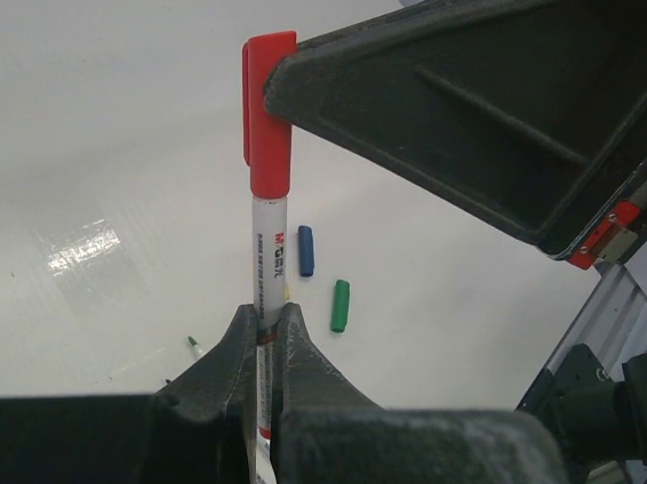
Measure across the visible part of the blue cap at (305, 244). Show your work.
True span: about 4.3 cm
Opposite edges: (305, 226), (305, 277)
Span in the image = 277 - 226 = 51 px
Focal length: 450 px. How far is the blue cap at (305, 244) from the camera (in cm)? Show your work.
Depth = focal length * true span / span in the image = 450 * 4.3 / 51 = 37.9 cm
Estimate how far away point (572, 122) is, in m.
0.109
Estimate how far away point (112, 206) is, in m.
0.306
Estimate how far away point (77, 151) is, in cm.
31.0
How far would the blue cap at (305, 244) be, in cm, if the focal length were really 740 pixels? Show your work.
Depth = focal length * true span / span in the image = 740 * 4.3 / 51 = 62.4 cm
